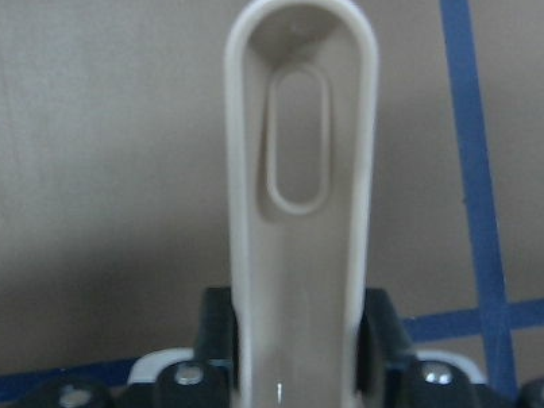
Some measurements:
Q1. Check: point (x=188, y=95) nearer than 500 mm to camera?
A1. yes

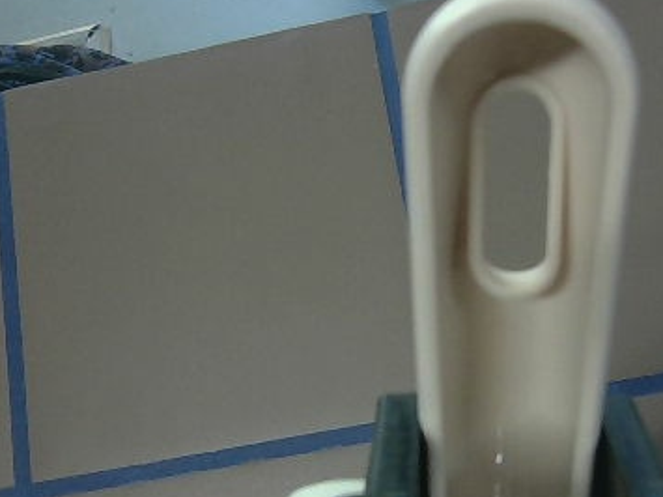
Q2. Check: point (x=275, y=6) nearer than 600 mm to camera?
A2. no

